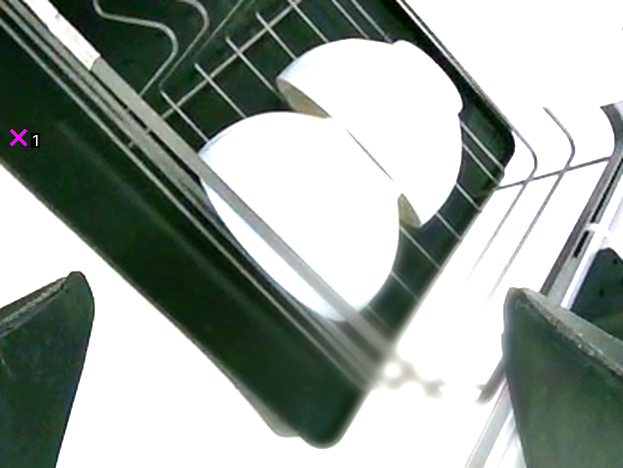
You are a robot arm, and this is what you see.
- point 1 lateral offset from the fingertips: 0.157m to the left
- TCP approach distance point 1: 0.186m
